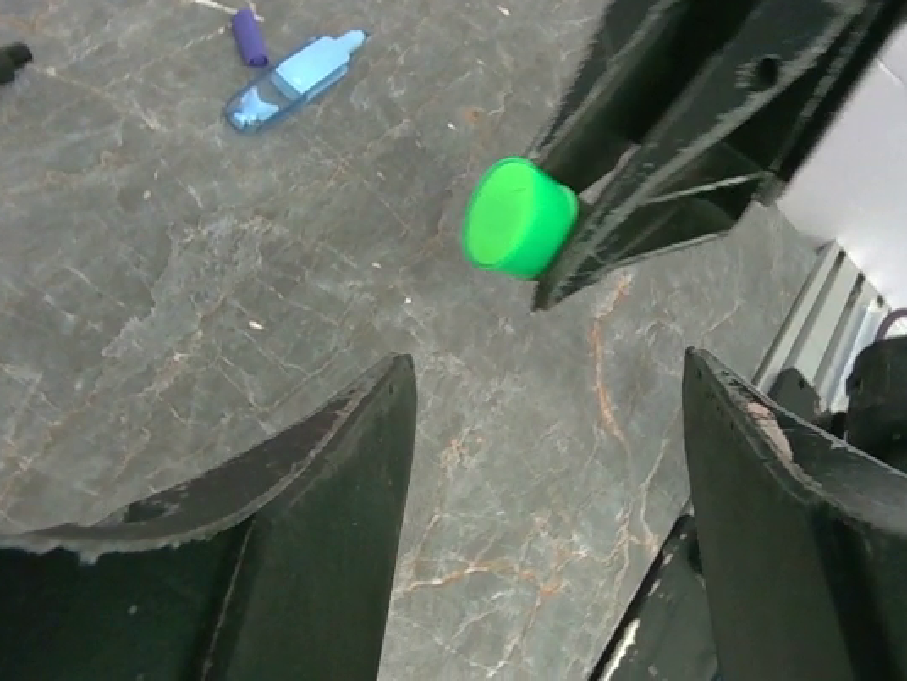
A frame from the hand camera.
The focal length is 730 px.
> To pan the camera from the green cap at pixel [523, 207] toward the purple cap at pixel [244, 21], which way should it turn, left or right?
Left.
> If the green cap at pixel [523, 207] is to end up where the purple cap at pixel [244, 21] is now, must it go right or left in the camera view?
Left.
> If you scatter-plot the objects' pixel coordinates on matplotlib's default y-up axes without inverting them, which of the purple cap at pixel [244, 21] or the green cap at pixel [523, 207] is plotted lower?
The purple cap.
